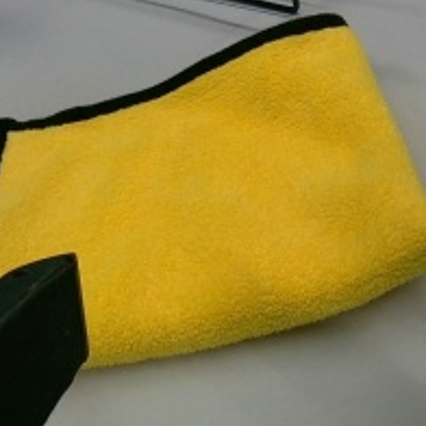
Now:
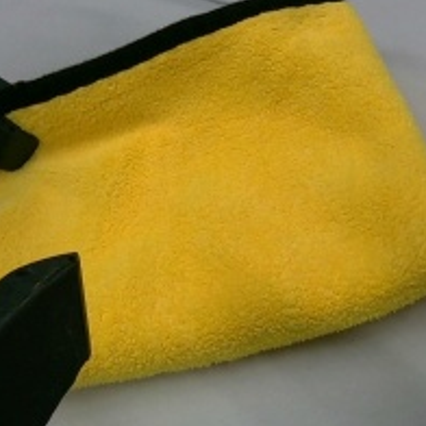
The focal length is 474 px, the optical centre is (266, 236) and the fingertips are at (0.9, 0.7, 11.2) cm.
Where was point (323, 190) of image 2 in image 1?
[307, 190]
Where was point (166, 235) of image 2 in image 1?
[160, 229]
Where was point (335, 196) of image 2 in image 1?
[317, 196]
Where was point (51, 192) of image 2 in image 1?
[58, 188]
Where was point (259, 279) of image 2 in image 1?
[240, 268]
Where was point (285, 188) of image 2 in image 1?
[273, 188]
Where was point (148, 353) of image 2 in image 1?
[136, 334]
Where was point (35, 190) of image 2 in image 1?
[44, 185]
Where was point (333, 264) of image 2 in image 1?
[309, 255]
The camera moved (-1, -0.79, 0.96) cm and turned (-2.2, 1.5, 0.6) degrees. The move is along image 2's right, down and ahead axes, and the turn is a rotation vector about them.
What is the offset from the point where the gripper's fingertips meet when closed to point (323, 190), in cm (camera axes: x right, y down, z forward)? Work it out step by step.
Match in image 1: (307, 190)
Lens distortion: small
Without the rotation = (307, 190) rotated by (2.2, -1.5, -0.6) degrees = (294, 171)
Shift in x = 294 - 323 = -29 px
Pixels from centre = 294 - 266 = 28 px
Depth = (focal length * move right - pixels from centre * move ahead) / shift = (474 * (-1) - 28 * 0.96) / (-29) = (-474 - 26.88) / (-29) = -500.88 / (-29) = 17.3 cm
Right of the camera = (x - centre x) * depth / focal length = (323 - 266) * 17.3 / 474 = 2.1 cm
Down from the camera = (y - centre y) * depth / focal length = (190 - 236) * 17.3 / 474 = -1.7 cm
From the fingertips = (right, down, depth) - fingertips = (2.1, -1.7, 17.3) - (0.9, 0.7, 11.2) = (1.2, -2.4, 6.1) cm
Would closing now pinch that exact spot? no
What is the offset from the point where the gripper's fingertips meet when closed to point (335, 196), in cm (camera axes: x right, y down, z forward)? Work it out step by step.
Match in image 1: (317, 196)
Lens distortion: small
Without the rotation = (317, 196) rotated by (2.2, -1.5, -0.6) degrees = (304, 177)
Shift in x = 304 - 335 = -31 px
Pixels from centre = 304 - 266 = 38 px
Depth = (focal length * move right - pixels from centre * move ahead) / shift = (474 * (-1) - 38 * 0.96) / (-31) = (-474 - 36.48) / (-31) = -510.48 / (-31) = 16.5 cm
Right of the camera = (x - centre x) * depth / focal length = (335 - 266) * 16.5 / 474 = 2.4 cm
Down from the camera = (y - centre y) * depth / focal length = (196 - 236) * 16.5 / 474 = -1.4 cm
From the fingertips = (right, down, depth) - fingertips = (2.4, -1.4, 16.5) - (0.9, 0.7, 11.2) = (1.5, -2.1, 5.3) cm
Would closing now pinch that exact spot? no
